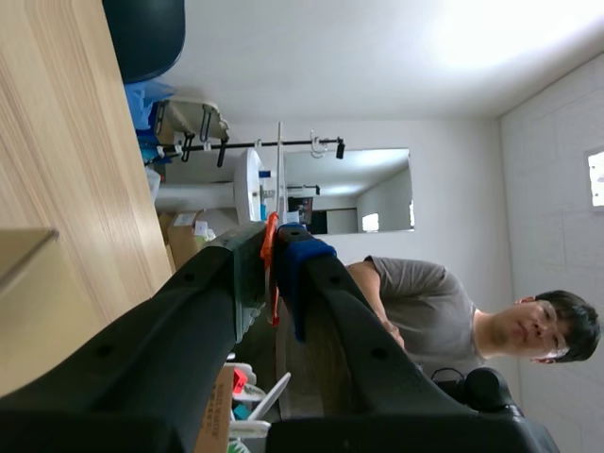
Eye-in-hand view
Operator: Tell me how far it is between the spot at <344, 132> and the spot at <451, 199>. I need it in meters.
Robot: 0.92 metres
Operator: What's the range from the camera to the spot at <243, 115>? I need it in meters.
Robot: 2.45 metres
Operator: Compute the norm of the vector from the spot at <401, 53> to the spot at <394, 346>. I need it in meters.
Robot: 1.99 metres
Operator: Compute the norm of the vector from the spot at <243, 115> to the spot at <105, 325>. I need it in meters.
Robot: 2.23 metres
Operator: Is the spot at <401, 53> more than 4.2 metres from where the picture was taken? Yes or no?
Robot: no
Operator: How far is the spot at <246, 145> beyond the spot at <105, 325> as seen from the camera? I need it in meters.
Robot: 1.46 metres
